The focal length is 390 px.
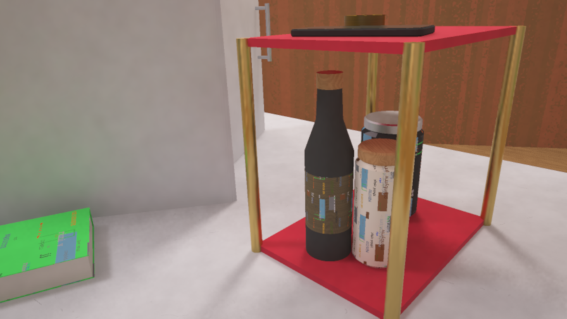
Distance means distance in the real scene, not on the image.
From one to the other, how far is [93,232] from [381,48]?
502 millimetres

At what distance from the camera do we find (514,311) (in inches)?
16.22

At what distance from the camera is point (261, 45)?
42.0 cm

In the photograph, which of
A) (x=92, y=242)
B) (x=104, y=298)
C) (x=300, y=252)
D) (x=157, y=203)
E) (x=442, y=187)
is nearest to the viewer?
(x=104, y=298)

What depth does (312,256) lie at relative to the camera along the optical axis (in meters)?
0.50

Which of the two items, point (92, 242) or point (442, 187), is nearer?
point (92, 242)

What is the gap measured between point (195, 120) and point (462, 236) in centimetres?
42.7

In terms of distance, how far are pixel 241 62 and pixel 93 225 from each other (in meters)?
0.37

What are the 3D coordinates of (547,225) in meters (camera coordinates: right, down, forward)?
(0.388, 0.096, 0.570)

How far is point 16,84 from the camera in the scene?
1.806 ft

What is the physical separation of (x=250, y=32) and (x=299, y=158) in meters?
0.32

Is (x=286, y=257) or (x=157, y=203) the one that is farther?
(x=157, y=203)

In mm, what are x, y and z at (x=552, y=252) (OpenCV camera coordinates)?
(351, 122, 506)

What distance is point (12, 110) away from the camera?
1.841 ft

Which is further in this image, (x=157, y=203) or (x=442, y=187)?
(x=442, y=187)

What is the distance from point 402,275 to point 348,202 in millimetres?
120

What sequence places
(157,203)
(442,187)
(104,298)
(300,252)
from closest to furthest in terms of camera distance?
1. (104,298)
2. (300,252)
3. (157,203)
4. (442,187)

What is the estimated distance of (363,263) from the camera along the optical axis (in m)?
0.48

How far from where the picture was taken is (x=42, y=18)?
52.9 centimetres

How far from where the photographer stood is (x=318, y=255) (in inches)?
19.32

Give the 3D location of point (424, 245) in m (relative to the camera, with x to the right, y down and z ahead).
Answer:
(0.187, 0.115, 0.515)

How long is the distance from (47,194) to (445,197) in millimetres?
651

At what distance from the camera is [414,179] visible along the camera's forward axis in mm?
556
